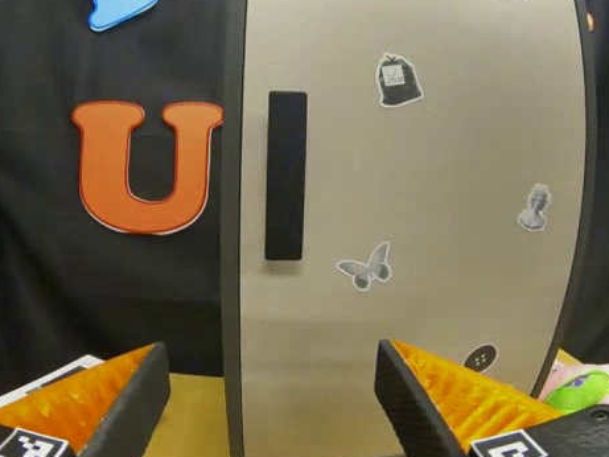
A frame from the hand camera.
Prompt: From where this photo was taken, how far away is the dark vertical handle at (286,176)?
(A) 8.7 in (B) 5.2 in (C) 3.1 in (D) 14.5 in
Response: A

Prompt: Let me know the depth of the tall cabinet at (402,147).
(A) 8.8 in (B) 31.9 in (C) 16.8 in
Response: A

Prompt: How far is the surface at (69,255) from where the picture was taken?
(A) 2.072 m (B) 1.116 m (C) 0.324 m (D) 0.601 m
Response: D

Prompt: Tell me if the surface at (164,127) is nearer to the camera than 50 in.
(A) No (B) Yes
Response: B

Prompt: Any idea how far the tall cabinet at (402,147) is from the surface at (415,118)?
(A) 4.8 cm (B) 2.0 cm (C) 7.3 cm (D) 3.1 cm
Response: B

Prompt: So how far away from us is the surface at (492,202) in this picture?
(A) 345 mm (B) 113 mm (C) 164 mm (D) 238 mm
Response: D

